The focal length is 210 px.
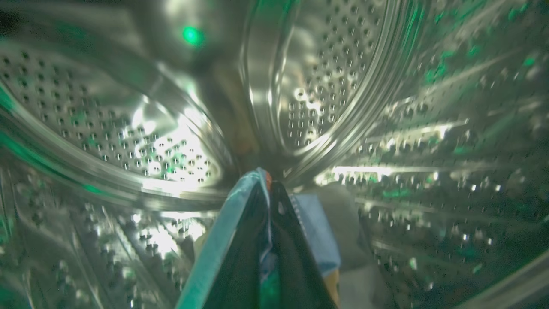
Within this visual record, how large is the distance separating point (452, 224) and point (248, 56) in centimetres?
26.5

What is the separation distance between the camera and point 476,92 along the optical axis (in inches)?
7.13

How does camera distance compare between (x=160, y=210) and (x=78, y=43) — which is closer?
(x=78, y=43)

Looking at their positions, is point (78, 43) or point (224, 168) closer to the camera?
point (78, 43)

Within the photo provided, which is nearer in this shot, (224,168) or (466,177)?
(466,177)

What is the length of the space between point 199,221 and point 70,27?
276 millimetres

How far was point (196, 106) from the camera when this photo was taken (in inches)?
10.70

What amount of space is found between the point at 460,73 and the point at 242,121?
243 millimetres

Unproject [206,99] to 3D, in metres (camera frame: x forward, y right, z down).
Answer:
(0.267, -0.083, -0.062)

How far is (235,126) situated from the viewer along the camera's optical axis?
0.959 feet

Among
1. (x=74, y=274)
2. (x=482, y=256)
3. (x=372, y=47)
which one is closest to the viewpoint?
(x=482, y=256)

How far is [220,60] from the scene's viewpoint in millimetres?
245

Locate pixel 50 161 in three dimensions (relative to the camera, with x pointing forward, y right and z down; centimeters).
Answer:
(26.8, -29.3, 1.7)

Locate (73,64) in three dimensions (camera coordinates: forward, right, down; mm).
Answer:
(229, -223, -95)

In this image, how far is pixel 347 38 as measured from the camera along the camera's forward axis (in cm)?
26.3

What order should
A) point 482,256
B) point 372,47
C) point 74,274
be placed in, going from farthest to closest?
point 372,47 → point 74,274 → point 482,256

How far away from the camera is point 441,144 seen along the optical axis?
207mm

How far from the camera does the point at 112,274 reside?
0.751 feet

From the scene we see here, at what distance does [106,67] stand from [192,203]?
0.217 meters

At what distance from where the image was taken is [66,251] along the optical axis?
217mm

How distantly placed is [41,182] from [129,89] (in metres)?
0.157

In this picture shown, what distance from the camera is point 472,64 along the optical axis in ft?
0.602

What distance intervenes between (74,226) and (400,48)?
1.476 feet
